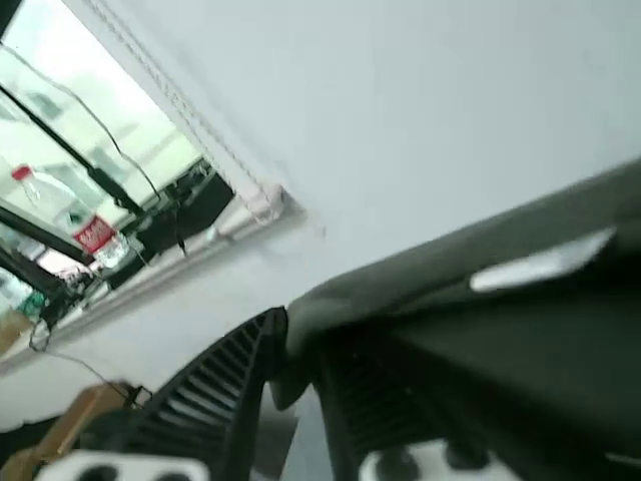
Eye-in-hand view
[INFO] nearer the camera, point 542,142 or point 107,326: point 542,142
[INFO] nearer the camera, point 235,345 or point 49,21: point 235,345
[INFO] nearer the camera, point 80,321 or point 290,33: point 290,33
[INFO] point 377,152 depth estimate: 54.1 cm
